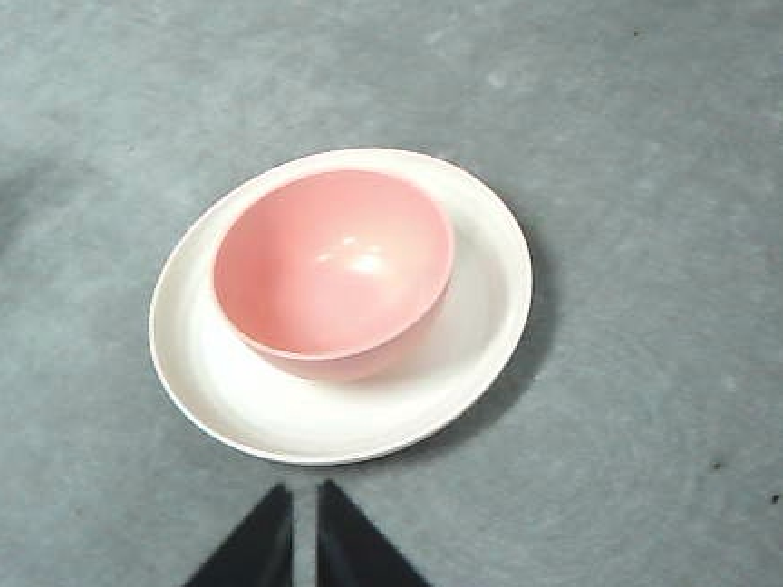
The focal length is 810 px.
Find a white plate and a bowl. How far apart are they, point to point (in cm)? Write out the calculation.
White plate: at (276, 415), depth ≈ 40.6 cm
Bowl: at (332, 267), depth ≈ 43.9 cm
Difference in the image plane ≈ 8.2 cm
Depth difference = 43.9 − 40.6 = 3.3 cm
Straight-line distance = √(difference in the image plane² + depth difference²) = √(8.2² + 3.3²) = 8.8 cm
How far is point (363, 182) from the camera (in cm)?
41.8
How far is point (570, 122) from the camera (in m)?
0.49
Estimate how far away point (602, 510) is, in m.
0.35
